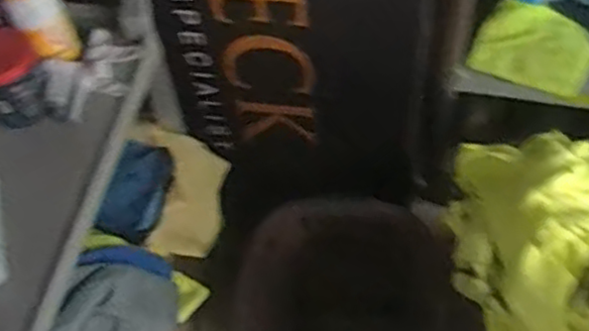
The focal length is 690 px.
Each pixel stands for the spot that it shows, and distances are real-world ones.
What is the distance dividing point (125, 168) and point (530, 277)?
0.703 meters

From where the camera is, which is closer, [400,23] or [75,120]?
[75,120]

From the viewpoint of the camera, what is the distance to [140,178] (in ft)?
3.780

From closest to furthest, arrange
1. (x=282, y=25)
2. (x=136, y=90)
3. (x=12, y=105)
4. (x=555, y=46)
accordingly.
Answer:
(x=12, y=105) → (x=136, y=90) → (x=282, y=25) → (x=555, y=46)

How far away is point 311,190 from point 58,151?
0.646m

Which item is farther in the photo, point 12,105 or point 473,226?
point 473,226

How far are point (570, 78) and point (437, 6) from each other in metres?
0.373

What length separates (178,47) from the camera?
1.235 meters

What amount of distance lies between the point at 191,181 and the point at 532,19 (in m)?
0.796

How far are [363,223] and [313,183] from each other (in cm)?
13.4

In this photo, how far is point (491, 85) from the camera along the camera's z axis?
1395 mm

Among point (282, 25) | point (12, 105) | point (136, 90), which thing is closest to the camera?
point (12, 105)

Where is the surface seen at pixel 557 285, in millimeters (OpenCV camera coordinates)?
(444, 203, 1152)

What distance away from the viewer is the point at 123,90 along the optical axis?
1018mm

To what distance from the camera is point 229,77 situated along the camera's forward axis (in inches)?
48.81

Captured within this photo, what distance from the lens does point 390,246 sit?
143.7 cm

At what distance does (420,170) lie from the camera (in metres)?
1.750

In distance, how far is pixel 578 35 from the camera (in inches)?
56.32

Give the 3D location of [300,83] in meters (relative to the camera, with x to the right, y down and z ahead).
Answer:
(0.012, -0.147, 1.252)

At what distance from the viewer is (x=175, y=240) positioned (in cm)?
117.4

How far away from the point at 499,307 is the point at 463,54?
20.19 inches

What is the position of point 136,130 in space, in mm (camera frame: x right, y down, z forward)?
(-272, -61, 1208)
